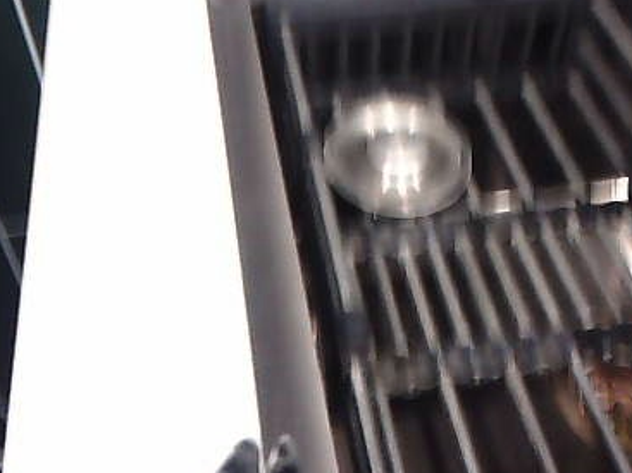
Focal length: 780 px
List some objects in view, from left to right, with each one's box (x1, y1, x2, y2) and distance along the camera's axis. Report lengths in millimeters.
1. metal bowl: [324, 93, 472, 218], 445 mm
2. metal pipe: [475, 79, 536, 208], 505 mm
3. metal pipe: [486, 232, 536, 339], 398 mm
4. metal pipe: [522, 74, 587, 201], 479 mm

